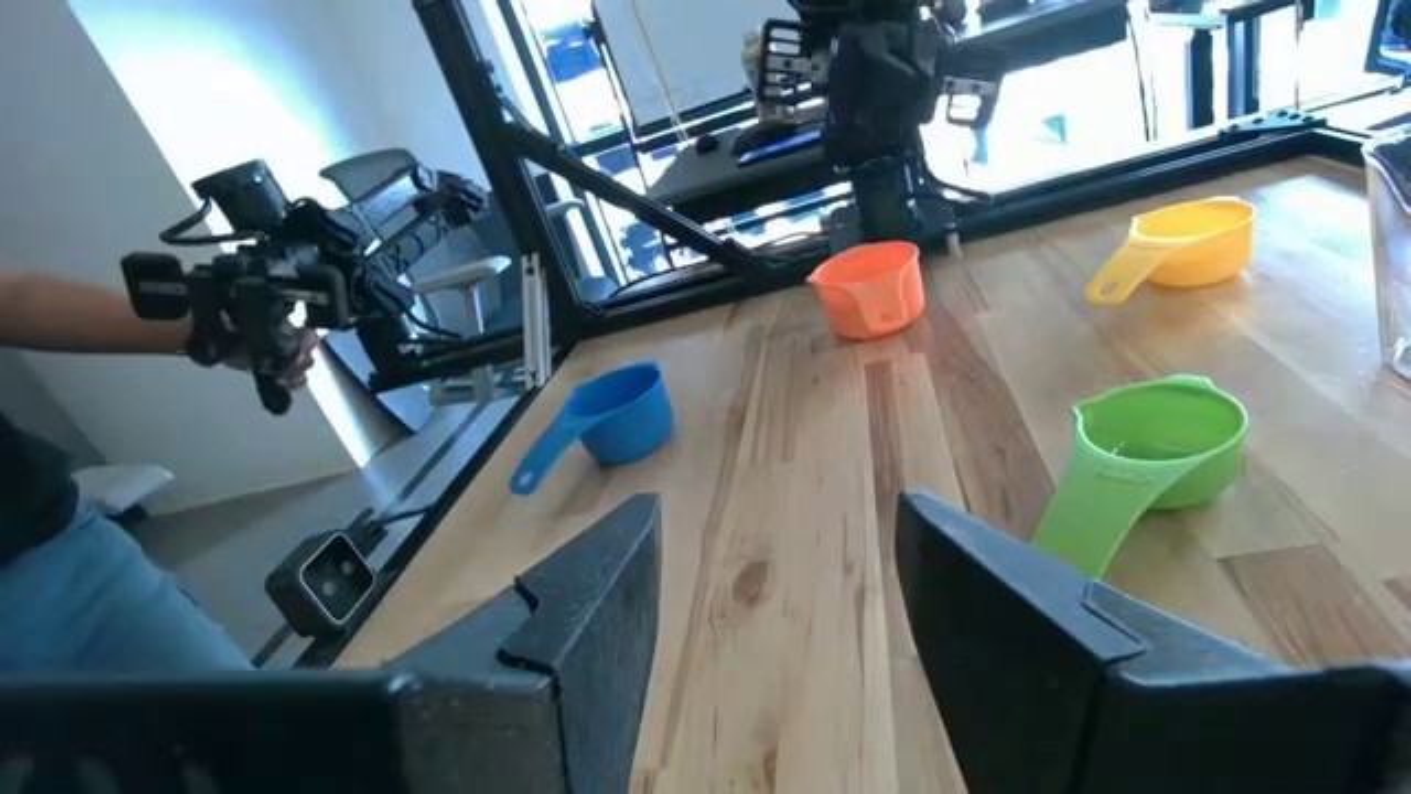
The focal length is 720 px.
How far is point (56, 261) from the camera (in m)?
2.600
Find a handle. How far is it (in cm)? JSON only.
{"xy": [565, 428], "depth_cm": 49.0}
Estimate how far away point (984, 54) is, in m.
0.526
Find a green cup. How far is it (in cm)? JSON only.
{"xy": [1158, 431], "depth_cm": 34.1}
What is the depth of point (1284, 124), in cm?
64.5
